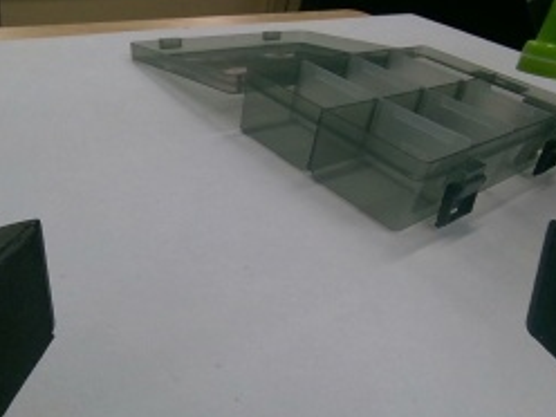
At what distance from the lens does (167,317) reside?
0.176 metres

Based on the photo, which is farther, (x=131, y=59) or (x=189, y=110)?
(x=131, y=59)

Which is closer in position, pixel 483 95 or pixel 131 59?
pixel 483 95

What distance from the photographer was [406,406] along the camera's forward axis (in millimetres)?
164

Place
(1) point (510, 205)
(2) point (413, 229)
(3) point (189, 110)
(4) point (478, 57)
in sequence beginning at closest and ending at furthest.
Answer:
1. (2) point (413, 229)
2. (1) point (510, 205)
3. (3) point (189, 110)
4. (4) point (478, 57)

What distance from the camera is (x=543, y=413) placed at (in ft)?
0.571

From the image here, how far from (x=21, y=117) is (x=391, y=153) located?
0.212 meters

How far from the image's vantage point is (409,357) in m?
0.183

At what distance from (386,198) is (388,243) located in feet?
0.074

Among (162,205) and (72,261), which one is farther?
(162,205)

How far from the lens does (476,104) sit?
1.140 feet

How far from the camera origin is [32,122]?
0.277 meters

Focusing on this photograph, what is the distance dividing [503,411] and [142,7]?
170.9cm

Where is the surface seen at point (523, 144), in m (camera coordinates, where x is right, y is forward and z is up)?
(0.144, 0.302, 0.037)

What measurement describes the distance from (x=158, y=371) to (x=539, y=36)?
0.238 metres

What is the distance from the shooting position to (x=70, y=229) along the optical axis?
0.205 metres

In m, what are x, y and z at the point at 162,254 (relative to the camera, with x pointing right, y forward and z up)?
(-0.050, 0.204, -0.020)

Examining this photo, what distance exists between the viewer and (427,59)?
0.411m

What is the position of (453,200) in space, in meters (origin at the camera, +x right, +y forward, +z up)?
(0.086, 0.249, 0.004)

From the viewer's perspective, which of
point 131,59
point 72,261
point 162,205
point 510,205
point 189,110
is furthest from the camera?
point 131,59

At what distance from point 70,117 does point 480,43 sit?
54.4 centimetres

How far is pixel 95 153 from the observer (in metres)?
0.262
